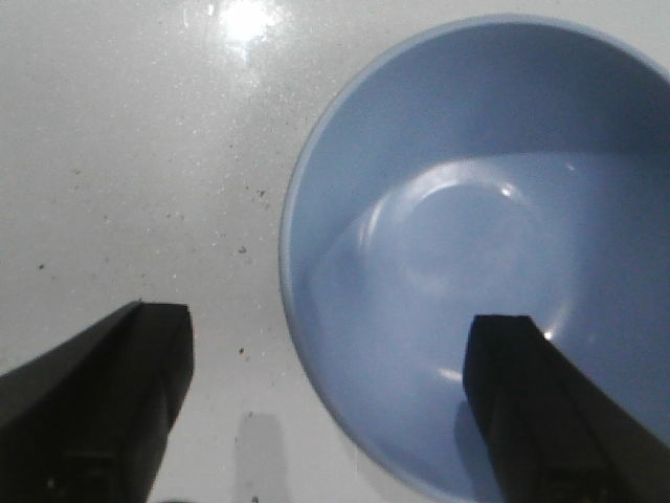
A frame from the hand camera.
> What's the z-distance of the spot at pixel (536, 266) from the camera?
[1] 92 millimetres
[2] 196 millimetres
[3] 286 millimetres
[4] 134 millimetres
2
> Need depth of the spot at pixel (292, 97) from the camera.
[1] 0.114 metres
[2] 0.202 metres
2
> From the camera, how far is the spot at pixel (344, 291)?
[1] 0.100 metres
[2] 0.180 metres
2
